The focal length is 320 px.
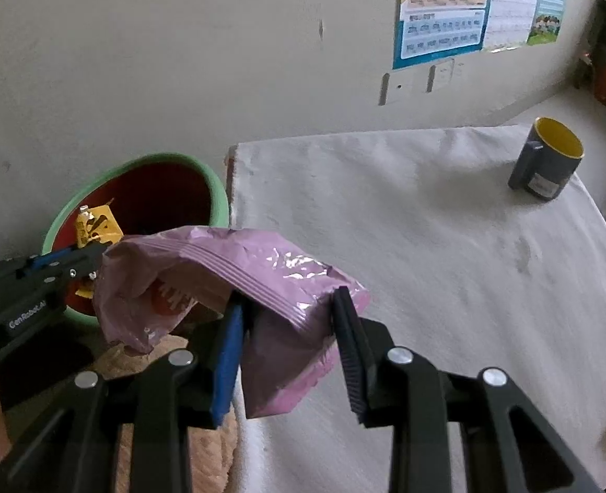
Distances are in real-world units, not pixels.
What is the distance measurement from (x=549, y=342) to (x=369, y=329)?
0.293 metres

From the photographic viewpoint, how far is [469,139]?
0.410m

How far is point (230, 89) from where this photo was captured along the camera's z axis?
48.9cm

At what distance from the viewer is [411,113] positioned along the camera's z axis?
791 mm

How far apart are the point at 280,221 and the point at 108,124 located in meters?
0.332

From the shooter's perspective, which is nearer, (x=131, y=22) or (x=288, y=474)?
(x=288, y=474)

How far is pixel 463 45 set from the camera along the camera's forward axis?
681 mm

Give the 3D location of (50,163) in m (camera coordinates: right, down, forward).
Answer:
(-0.414, -0.126, 0.393)

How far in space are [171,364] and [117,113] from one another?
1.580 feet

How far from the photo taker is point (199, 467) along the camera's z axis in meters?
0.171

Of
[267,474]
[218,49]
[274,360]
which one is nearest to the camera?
[274,360]

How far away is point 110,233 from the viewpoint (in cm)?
20.2

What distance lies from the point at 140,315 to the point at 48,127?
0.430 meters

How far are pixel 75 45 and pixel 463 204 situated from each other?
556mm

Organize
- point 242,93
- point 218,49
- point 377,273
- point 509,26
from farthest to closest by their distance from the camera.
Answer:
point 509,26 > point 242,93 > point 218,49 > point 377,273

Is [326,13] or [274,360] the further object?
[326,13]

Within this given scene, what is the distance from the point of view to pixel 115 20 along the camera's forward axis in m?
0.299

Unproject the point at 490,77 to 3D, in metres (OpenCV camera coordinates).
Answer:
(0.659, -0.562, 0.859)

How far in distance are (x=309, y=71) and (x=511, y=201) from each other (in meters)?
0.423

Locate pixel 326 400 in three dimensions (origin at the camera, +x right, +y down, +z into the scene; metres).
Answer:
(0.020, 0.130, 0.248)

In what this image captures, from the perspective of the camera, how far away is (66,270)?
0.504 ft

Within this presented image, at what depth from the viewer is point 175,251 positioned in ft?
0.385

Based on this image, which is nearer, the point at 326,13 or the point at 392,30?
the point at 326,13
